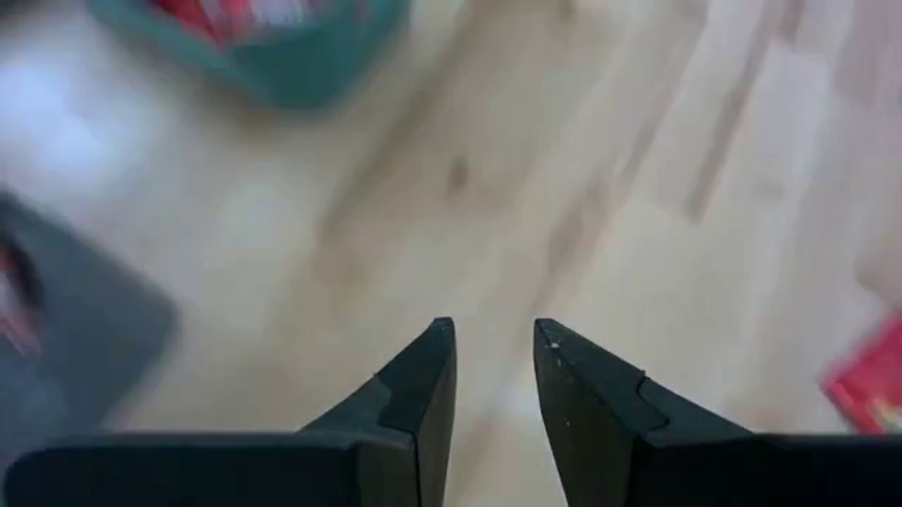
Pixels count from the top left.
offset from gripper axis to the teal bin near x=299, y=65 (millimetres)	left by 80 and up by 67
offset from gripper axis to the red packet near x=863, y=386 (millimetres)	right by 190 and down by 80
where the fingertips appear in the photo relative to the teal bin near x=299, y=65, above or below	below
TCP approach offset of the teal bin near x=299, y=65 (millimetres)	122
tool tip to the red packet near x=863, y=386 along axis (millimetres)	91
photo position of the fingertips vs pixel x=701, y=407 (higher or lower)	higher
